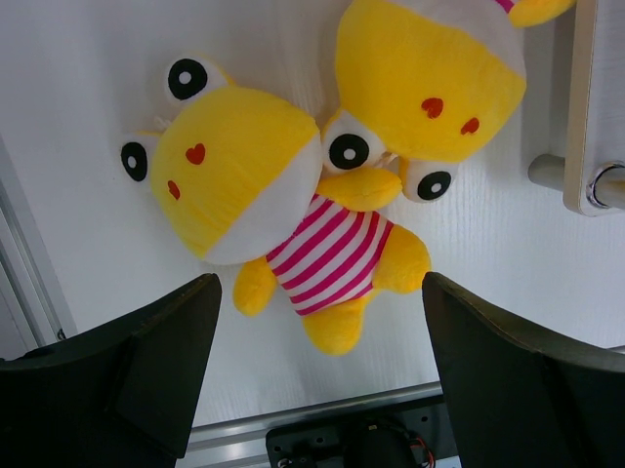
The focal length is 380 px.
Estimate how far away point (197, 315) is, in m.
0.12
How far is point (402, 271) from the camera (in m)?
0.23
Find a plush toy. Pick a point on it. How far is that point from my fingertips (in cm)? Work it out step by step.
Where the fingertips would meet: at (319, 283), depth ≈ 14.9 cm
Plush toy: at (230, 170), depth ≈ 19.6 cm
Forward = object depth - fingertip depth = 19.6 - 14.9 = 4.7 cm
Right of the fingertips ≈ -4.5 cm
Down from the fingertips ≈ -5.2 cm
Total distance = √(forward² + right² + down²) = √(4.7² + (-4.5)² + (-5.2)²) = 8.3 cm
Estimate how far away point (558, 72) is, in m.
0.28
